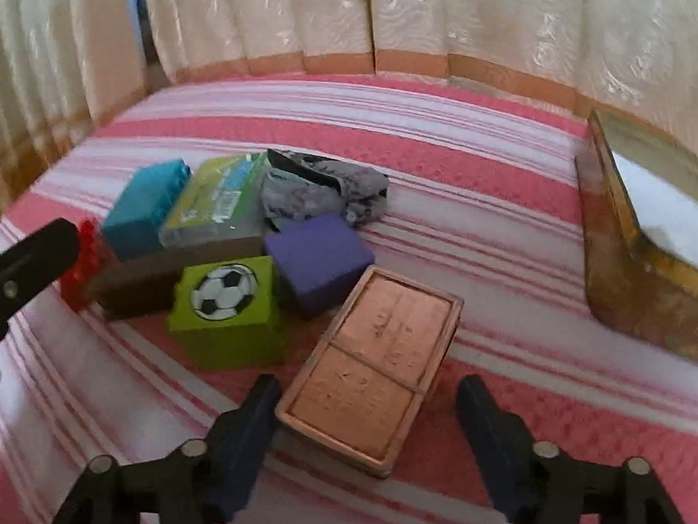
Would you mind estimating how wide the copper tin at pixel x=355, y=398 is?
A. 17.7 cm
B. 10.9 cm
C. 6.7 cm
D. 4.1 cm
Answer: D.
Checking: how far is the gold box at pixel x=652, y=295 from my camera right now?
A. 17.7 cm
B. 42.9 cm
C. 11.4 cm
D. 27.6 cm
Answer: C.
